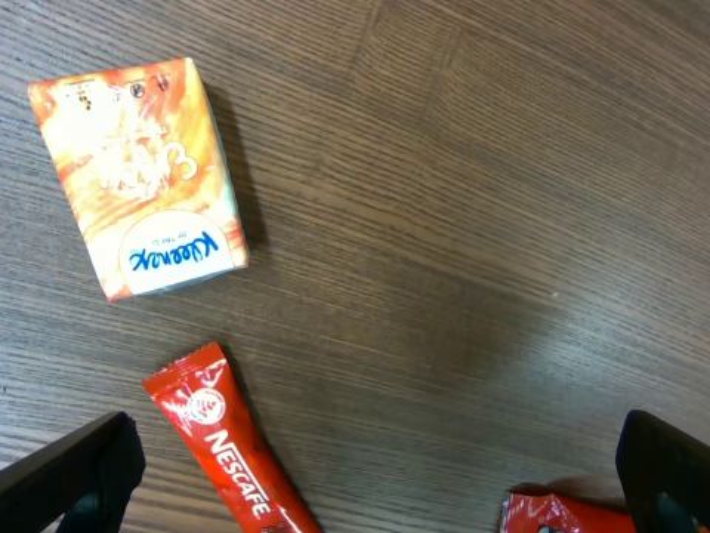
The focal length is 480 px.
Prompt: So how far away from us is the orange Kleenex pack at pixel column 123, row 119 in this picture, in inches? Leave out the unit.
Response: 6.2

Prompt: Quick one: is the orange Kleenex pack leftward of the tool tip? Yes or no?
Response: Yes.

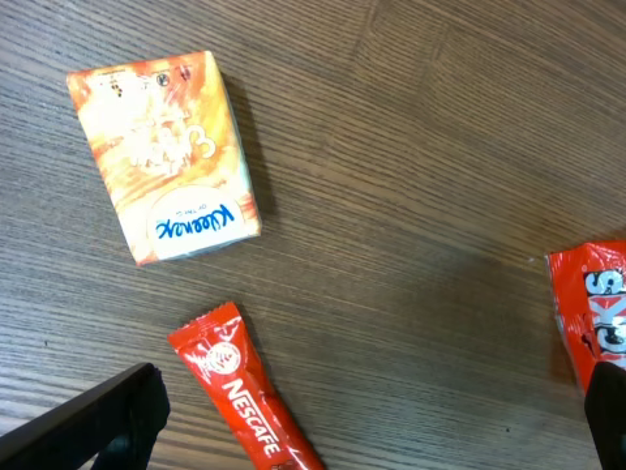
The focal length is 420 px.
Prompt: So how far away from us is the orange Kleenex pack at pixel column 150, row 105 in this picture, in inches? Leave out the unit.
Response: 6.2

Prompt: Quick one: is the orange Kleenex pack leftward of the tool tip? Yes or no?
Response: Yes.

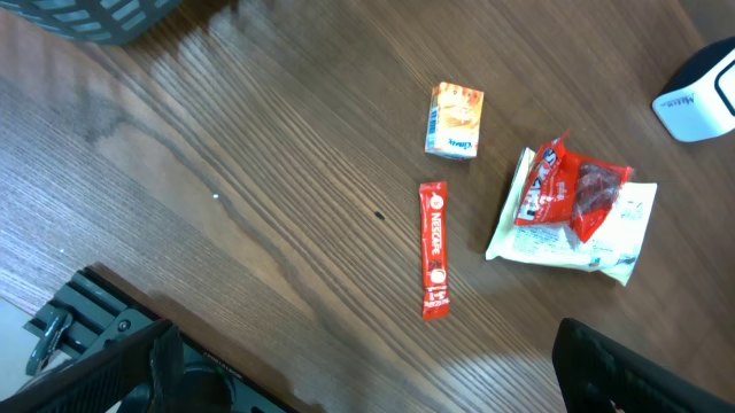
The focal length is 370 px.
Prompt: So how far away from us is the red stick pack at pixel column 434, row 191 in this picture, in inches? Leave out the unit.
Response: 16.3

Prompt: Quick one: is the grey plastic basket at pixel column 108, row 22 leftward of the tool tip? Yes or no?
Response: Yes.

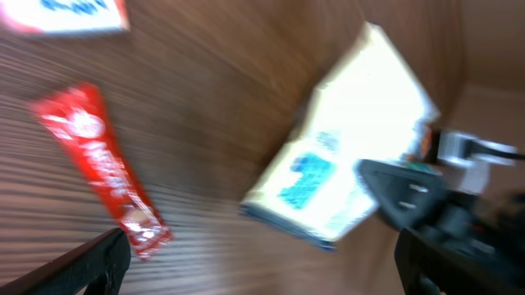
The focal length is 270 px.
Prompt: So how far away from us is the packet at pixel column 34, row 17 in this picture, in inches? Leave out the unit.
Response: 4.8

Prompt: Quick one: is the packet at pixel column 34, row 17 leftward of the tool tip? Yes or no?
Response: Yes.

